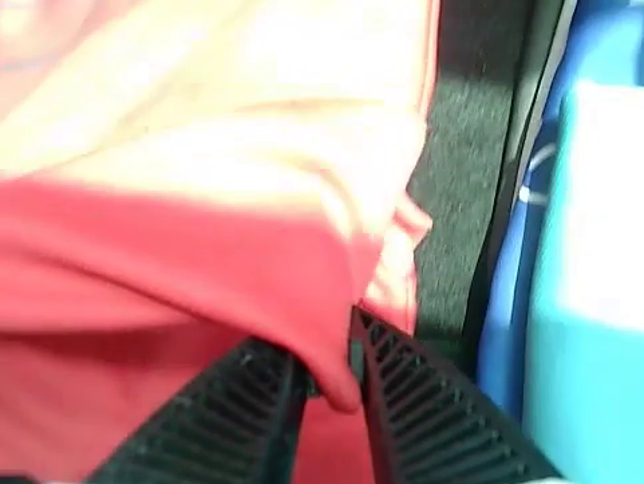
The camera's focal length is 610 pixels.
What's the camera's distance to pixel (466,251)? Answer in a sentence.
Pixel (466,251) is at a depth of 9.1 inches.
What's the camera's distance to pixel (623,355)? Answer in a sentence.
Pixel (623,355) is at a depth of 6.5 inches.
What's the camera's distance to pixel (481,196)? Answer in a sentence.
Pixel (481,196) is at a depth of 9.0 inches.
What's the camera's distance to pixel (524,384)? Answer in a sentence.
Pixel (524,384) is at a depth of 7.6 inches.
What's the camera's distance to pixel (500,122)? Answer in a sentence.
Pixel (500,122) is at a depth of 8.8 inches.
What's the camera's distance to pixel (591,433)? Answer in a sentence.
Pixel (591,433) is at a depth of 6.7 inches.
